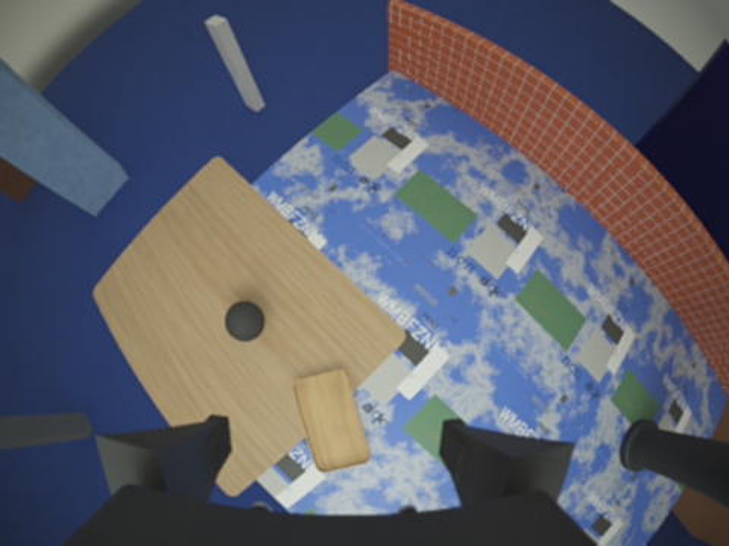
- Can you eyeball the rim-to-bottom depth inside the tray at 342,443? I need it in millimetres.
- 9 millimeters
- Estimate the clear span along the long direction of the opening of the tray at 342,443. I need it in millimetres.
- 132 millimeters
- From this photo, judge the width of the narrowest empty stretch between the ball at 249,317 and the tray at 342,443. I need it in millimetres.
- 78 millimeters
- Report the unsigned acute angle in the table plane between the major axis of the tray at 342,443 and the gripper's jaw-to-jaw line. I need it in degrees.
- 73°
